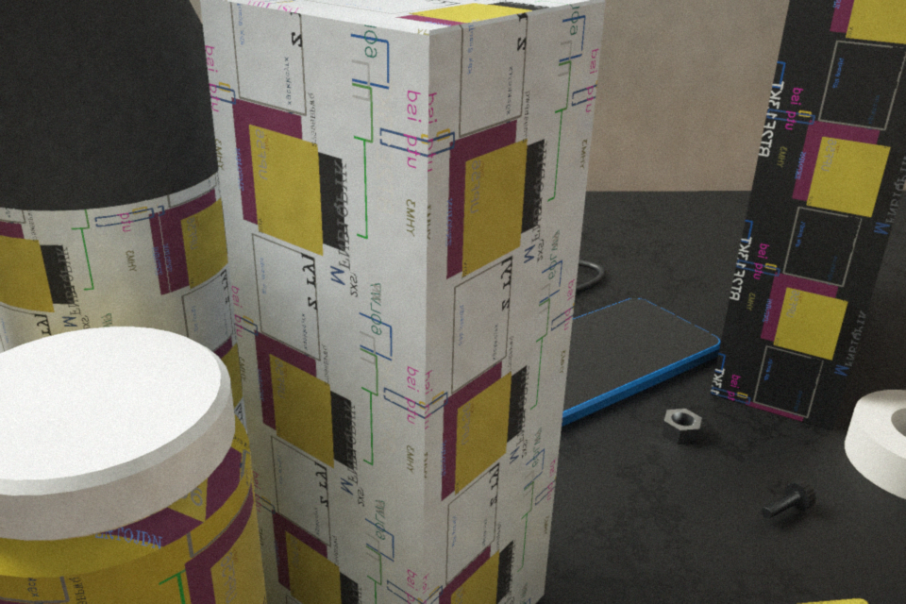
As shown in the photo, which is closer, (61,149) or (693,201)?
(61,149)

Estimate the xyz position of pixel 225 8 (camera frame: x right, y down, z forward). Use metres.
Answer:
(-0.053, -0.068, 0.193)

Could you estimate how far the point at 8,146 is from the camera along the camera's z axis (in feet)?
0.697

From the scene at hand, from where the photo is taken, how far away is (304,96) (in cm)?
18.7

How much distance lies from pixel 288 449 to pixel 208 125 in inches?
3.83

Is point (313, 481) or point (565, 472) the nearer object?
point (313, 481)

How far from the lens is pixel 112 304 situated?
9.28 inches

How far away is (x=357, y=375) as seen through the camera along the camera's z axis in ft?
0.692

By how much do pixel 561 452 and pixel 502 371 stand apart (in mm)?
164

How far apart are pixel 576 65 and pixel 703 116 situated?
656 mm

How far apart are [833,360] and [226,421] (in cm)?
30.0

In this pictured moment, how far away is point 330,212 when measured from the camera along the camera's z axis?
0.195 metres

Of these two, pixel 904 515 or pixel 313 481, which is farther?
pixel 904 515

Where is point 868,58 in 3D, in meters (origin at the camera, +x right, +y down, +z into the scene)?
(0.163, -0.096, 0.327)

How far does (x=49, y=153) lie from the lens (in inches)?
8.40

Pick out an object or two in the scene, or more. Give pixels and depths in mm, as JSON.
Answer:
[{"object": "nut", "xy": [681, 427], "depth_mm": 382}]

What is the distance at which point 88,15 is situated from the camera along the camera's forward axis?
207mm

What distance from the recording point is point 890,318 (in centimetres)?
50.0
